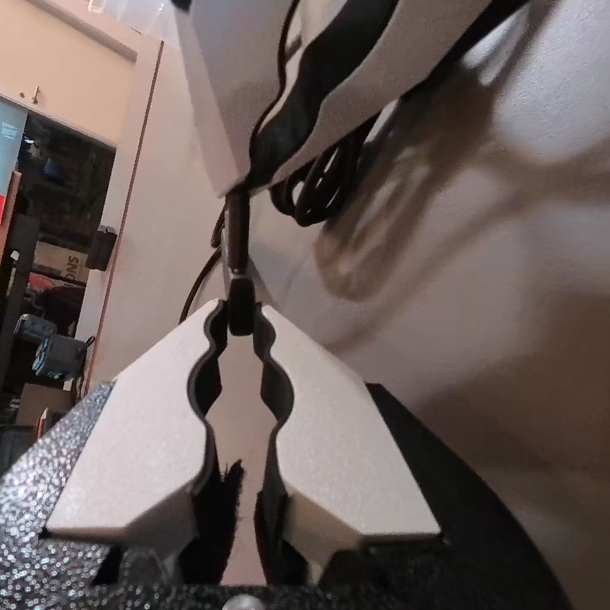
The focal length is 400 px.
From the camera's viewpoint, is the spot at pixel 350,299 closer in than the spot at pixel 24,323?
yes
Is the plug at 237,235 nearer the camera than the spot at pixel 316,516, or is it the reverse? Tell me briefly.
The spot at pixel 316,516.
Based on this photo, what's the distance between the plug at 237,235 and the white table at 562,255? Tell me briefly.
Roughly 3.5 inches in a straight line.
Can you tell how far the white table at 562,255 is from the camera? Tell me briefly.
4.6 inches.
How far do you reckon the spot at pixel 350,299 is from the spot at pixel 308,340? Tell me briefly.
About 2.4 inches apart.
How far from the spot at pixel 571,52 is the spot at pixel 166,231? Tell me briefly.
12.1 inches
